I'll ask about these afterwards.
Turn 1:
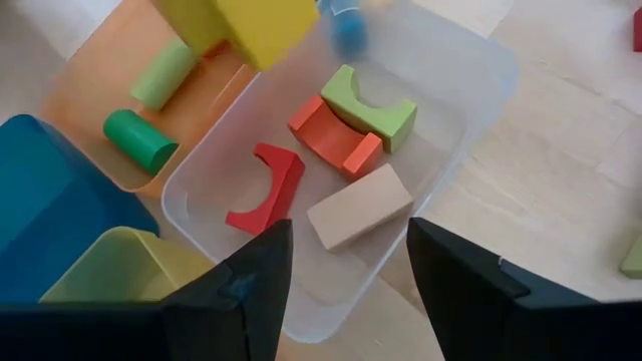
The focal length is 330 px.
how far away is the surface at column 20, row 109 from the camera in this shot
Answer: About 0.331 m from the camera.
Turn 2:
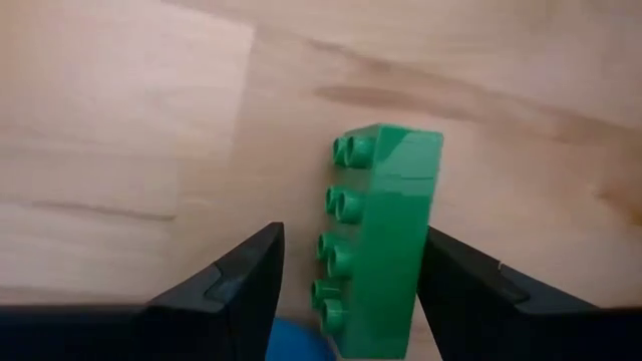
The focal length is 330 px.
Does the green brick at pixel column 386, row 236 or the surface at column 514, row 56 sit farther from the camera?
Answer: The surface at column 514, row 56 is deeper.
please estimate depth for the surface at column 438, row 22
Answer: Looks like 0.122 m.
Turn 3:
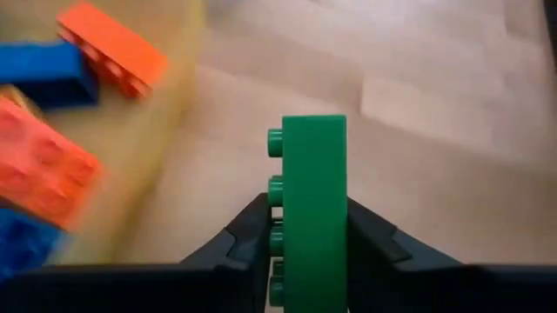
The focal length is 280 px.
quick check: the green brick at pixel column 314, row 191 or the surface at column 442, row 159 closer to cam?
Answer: The green brick at pixel column 314, row 191 is closest.
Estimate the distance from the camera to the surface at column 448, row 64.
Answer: 0.234 m, roughly.
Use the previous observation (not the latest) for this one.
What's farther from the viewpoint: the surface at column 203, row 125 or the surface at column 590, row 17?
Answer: The surface at column 590, row 17 is farther.
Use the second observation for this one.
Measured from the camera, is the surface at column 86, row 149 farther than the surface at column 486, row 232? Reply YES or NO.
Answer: NO
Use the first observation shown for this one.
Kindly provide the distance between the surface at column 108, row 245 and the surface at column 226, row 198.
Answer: Around 0.080 m.
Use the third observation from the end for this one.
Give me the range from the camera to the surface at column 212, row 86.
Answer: 0.288 m or so.
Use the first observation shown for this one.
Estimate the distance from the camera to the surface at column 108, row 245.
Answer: About 0.194 m.
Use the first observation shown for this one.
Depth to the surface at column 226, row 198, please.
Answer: Around 0.244 m.
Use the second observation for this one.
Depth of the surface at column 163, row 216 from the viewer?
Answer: The depth is 0.112 m.
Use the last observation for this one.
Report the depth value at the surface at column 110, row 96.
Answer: 0.173 m from the camera.
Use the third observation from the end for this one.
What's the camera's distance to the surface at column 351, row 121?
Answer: Approximately 0.230 m.
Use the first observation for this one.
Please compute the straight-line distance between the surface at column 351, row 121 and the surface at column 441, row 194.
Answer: About 0.079 m, straight-line.
